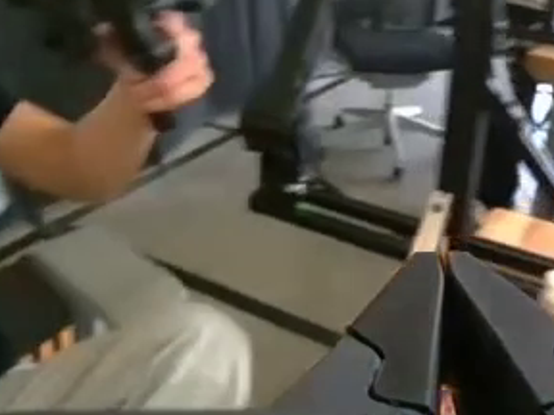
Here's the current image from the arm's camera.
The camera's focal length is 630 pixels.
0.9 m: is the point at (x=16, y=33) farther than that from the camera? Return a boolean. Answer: True
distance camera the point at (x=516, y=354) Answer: 0.07 m.
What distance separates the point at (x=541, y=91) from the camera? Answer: I'd estimate 1.58 m.
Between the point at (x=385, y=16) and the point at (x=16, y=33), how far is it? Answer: Estimated: 1.52 m.
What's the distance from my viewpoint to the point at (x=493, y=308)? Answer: Roughly 0.08 m from the viewpoint.
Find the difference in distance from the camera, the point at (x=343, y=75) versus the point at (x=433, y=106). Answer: The point at (x=343, y=75) is farther by 0.61 m.
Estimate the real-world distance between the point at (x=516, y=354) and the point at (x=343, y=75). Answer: I get 3.70 m.
